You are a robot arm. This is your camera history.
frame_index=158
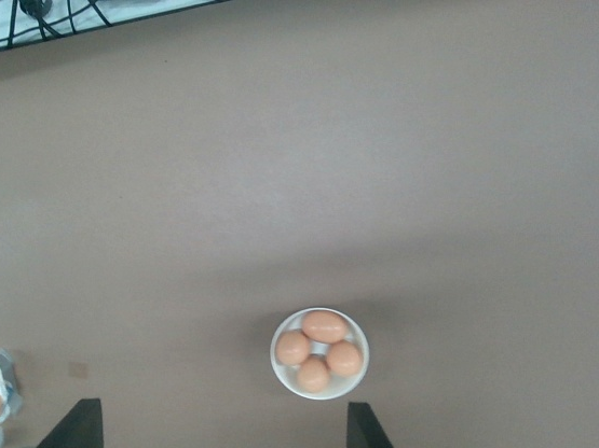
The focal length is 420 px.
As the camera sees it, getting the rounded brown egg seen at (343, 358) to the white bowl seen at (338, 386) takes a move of 0.004 m left, 0.040 m down and 0.012 m forward.
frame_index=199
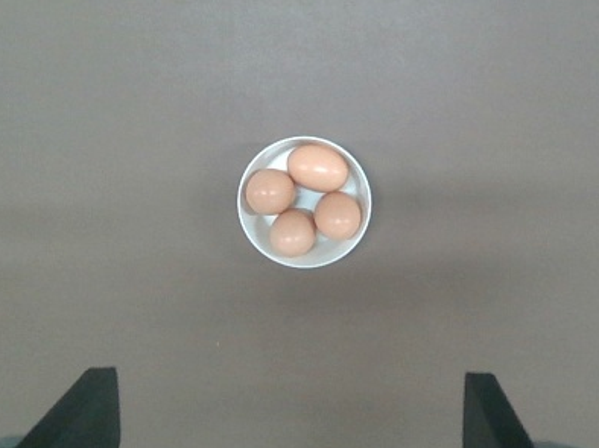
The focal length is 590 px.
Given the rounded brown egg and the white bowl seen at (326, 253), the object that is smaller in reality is the rounded brown egg.
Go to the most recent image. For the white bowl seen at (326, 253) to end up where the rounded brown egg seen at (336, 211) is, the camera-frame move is 0.010 m right, 0.038 m up and 0.013 m back.
